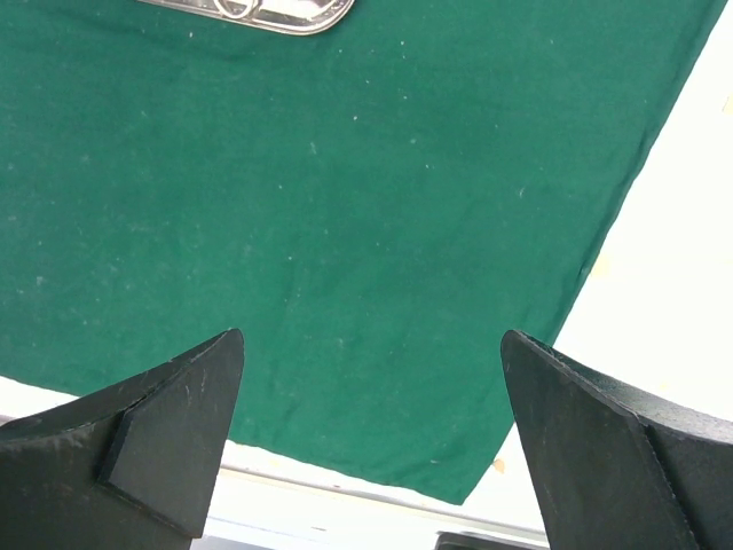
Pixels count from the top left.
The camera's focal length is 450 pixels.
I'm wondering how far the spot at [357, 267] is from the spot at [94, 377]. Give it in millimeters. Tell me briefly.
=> Approximately 257 mm.
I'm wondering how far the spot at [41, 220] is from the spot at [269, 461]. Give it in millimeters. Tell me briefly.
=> Approximately 265 mm.
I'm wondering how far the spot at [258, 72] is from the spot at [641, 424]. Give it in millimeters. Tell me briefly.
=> Approximately 259 mm.
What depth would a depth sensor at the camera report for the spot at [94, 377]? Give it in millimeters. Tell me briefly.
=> Close to 379 mm.
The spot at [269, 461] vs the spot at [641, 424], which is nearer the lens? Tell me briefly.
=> The spot at [641, 424] is closest.
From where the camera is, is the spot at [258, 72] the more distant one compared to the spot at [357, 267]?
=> No.
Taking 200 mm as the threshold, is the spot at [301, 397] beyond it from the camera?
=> Yes.
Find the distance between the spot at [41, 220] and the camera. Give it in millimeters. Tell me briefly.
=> I'd say 318 mm.
